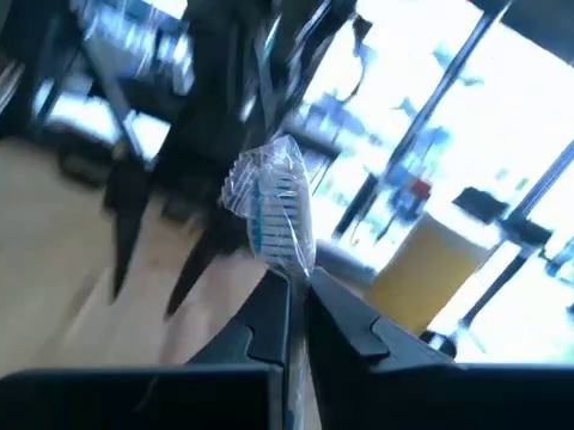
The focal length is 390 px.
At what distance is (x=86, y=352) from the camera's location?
331 millimetres

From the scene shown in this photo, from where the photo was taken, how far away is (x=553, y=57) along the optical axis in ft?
10.805

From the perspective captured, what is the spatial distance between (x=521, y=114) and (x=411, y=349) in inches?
160.38

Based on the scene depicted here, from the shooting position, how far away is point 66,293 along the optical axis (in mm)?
373

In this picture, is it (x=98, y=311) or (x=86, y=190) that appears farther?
(x=86, y=190)

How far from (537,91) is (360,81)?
1.498 metres

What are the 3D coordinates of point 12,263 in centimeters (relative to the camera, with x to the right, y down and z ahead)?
(-27.6, 4.9, 36.9)

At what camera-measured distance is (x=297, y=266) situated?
10.1cm

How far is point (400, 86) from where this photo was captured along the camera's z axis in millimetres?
3414

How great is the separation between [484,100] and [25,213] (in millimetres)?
3755

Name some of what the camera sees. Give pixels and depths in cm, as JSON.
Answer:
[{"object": "clenched toothbrush", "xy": [273, 223], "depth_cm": 10.5}]

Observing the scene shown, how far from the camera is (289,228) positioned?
10.5 centimetres

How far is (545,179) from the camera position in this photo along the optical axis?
12.105ft

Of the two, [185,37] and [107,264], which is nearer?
[185,37]

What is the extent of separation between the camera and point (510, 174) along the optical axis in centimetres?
369.8

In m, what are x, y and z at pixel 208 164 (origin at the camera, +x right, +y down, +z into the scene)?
(-0.057, -0.037, 0.277)

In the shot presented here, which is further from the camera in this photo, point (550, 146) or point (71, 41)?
point (550, 146)

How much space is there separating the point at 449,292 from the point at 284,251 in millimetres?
526
